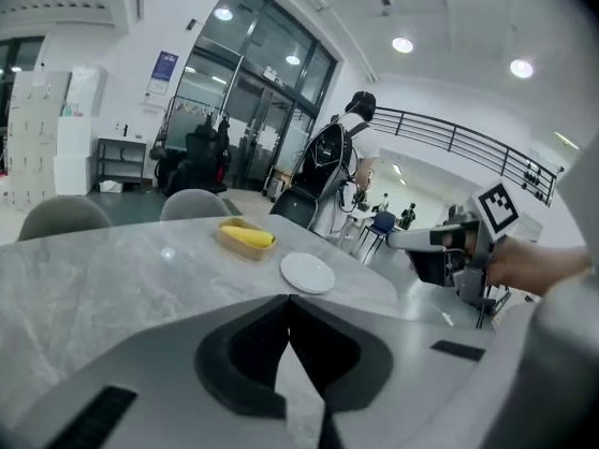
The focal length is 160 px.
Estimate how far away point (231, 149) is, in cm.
343.5
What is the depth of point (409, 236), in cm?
19.1
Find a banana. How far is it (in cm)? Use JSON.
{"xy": [246, 236], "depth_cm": 45.2}
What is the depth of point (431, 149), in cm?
328.3
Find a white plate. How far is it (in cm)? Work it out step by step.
Location: (307, 271)
Endpoints: (280, 260), (333, 287)
Span in the image = √((333 - 280)² + (287 - 260)²) = 59 px
True span ≈ 16.8 cm
Distance = focal length · true span / span in the image = 160 · 16.8 / 59 = 45.6 cm
